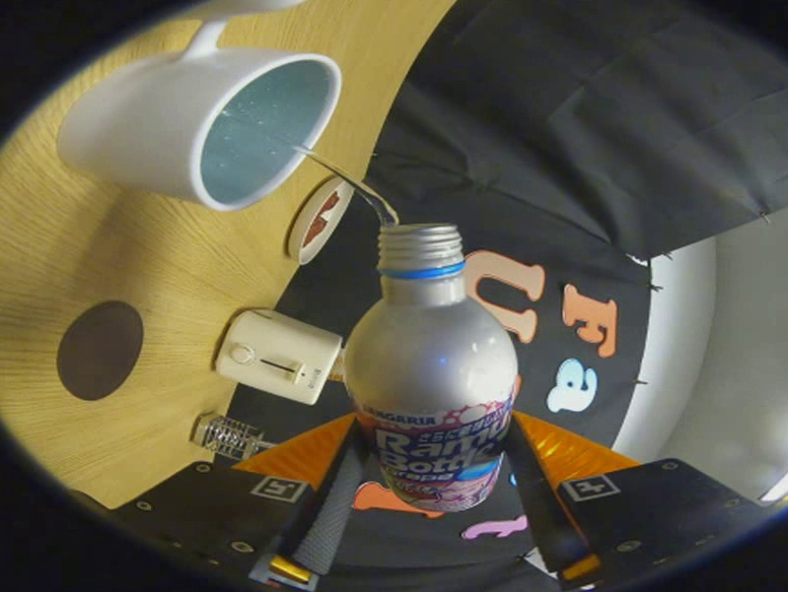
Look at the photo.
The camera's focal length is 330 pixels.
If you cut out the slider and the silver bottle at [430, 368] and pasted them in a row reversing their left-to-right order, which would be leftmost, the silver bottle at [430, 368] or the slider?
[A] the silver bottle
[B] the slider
A
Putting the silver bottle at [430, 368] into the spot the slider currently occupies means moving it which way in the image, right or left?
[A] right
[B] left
B
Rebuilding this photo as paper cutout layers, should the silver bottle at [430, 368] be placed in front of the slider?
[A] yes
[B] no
A
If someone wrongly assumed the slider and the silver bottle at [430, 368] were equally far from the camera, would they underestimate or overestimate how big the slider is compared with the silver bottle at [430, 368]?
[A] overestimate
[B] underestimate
B
